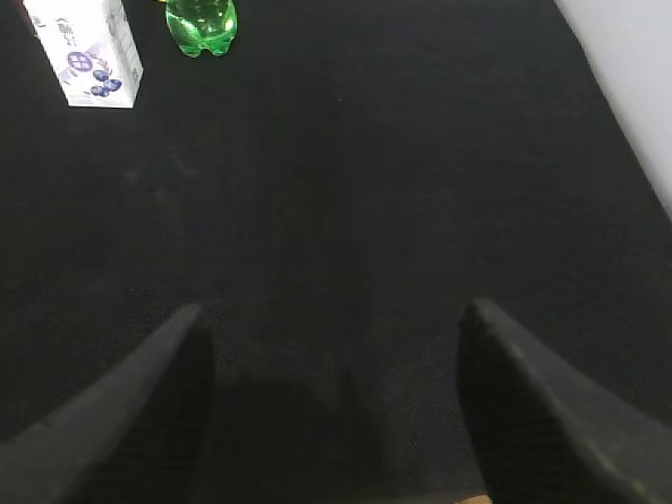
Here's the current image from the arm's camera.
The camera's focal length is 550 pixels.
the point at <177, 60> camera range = 51.0 cm
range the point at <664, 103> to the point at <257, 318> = 36.2 cm
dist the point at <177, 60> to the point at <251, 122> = 11.0 cm
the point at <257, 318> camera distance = 36.3 cm
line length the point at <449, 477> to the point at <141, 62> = 42.6 cm
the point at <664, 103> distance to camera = 44.1 cm
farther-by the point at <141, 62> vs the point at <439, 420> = 17.5 cm
